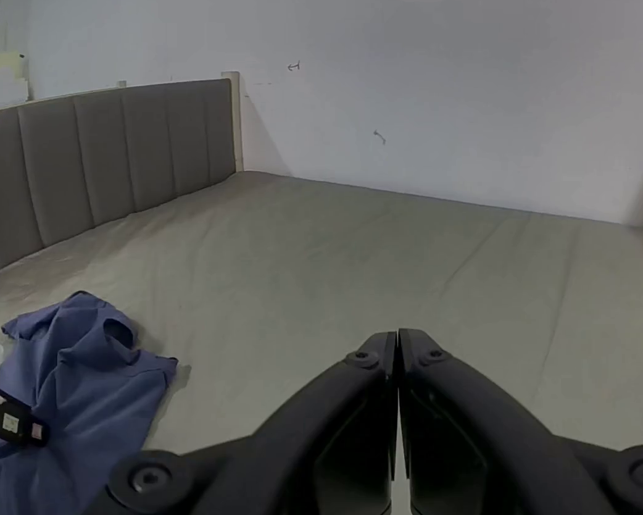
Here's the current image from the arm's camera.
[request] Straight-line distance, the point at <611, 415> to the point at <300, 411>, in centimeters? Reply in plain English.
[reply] Somewhere around 44.9 centimeters.
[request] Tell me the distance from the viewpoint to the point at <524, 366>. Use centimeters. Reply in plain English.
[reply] About 41.5 centimeters from the camera.
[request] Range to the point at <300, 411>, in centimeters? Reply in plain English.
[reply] I'd say 7.6 centimeters.
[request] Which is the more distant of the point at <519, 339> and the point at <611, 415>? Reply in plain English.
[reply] My answer is the point at <519, 339>.
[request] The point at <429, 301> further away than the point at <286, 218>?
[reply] no
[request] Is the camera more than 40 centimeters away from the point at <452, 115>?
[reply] yes
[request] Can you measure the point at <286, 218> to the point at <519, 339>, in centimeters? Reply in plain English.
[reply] Estimated: 63.2 centimeters.
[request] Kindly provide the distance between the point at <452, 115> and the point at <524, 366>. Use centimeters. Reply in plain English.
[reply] Estimated: 75.9 centimeters.
